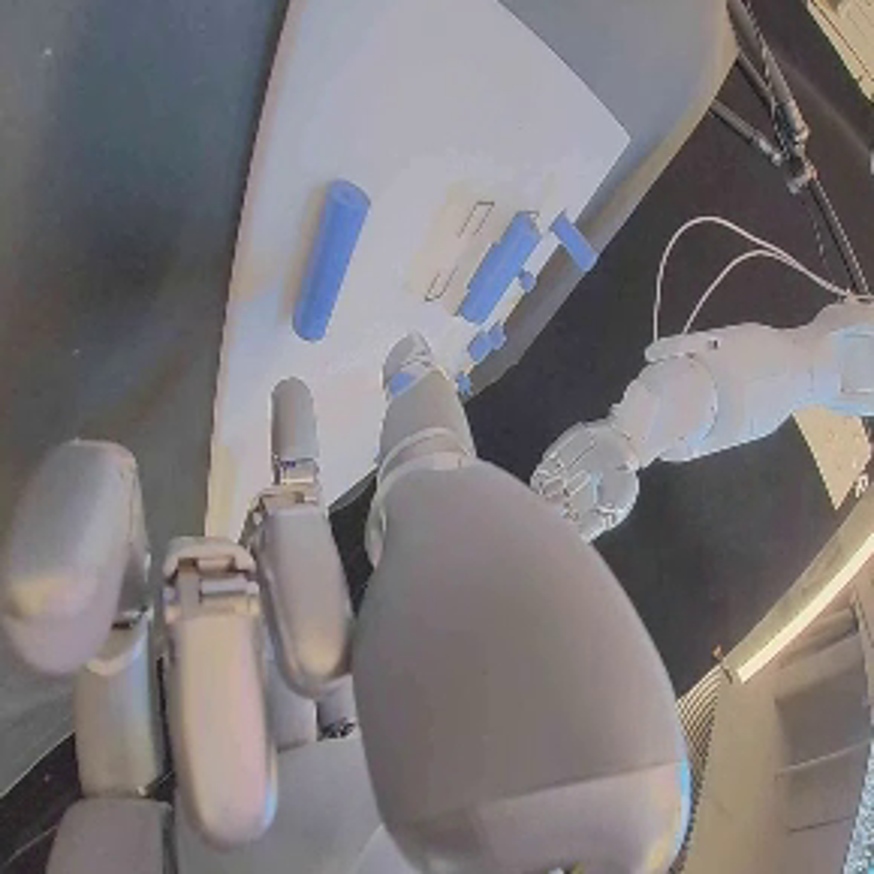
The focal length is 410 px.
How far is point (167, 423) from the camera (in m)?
0.14
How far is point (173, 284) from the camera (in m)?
0.10
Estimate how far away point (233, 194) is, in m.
0.10
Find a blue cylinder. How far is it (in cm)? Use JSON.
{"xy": [345, 209], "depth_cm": 11.0}
